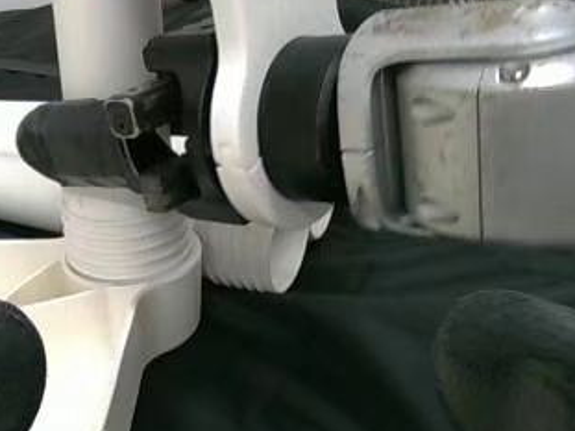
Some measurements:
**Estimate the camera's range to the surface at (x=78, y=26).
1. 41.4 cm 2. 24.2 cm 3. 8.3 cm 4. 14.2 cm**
2

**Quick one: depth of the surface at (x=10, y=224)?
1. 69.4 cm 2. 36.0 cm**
2

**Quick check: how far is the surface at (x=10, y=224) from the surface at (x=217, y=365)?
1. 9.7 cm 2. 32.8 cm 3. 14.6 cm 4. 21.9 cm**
3

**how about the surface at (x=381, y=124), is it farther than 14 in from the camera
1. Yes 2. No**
2

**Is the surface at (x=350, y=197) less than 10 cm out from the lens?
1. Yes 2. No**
2

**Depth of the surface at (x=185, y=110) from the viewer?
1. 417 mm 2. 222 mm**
2

